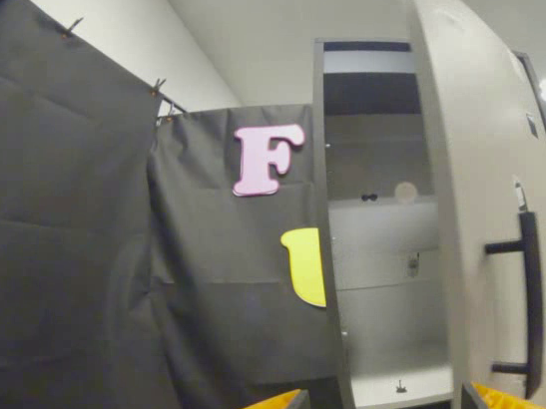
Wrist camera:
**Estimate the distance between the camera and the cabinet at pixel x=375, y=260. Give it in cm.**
About 59.1 cm from the camera.

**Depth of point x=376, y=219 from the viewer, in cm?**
60.6 cm, roughly.

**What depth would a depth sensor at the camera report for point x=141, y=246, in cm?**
Depth: 90.6 cm.

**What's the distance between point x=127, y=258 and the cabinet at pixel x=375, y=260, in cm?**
67.5 cm

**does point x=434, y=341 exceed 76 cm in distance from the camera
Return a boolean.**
False

